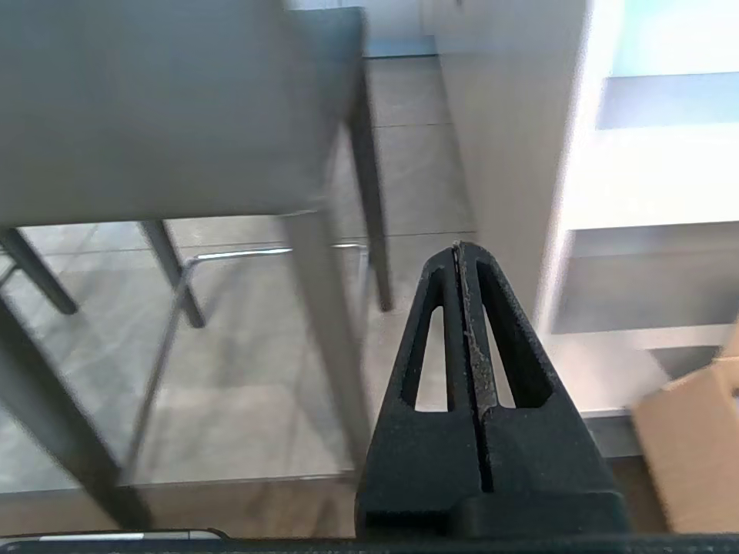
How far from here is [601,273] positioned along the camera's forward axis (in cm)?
85.6

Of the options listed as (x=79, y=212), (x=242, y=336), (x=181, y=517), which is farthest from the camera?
(x=242, y=336)

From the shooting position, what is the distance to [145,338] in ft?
3.351

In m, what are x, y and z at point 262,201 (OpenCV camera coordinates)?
(-0.077, -0.055, 0.372)

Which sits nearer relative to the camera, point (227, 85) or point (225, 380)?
point (227, 85)

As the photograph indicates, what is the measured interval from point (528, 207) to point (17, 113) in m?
0.453

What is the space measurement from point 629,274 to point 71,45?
0.845m

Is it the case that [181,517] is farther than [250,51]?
Yes

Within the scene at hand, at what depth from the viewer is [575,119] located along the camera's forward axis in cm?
37.4

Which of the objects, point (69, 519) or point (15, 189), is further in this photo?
point (69, 519)

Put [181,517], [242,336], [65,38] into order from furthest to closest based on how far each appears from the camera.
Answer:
[242,336]
[181,517]
[65,38]

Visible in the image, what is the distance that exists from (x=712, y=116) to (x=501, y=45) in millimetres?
272

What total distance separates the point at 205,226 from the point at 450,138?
75.5cm

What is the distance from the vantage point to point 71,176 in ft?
1.187

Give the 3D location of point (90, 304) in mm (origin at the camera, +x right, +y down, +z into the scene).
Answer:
(-593, 59, 1114)

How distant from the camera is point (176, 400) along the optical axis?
2.953 ft

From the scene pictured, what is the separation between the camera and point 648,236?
34.01 inches

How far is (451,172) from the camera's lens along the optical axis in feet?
4.471

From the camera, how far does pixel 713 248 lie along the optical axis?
856 mm

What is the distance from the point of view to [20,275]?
121.5 centimetres

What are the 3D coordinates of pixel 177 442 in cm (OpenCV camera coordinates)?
(-31.1, 27.1, 83.7)

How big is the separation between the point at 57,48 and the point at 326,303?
0.824 feet

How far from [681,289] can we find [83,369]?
109.6cm
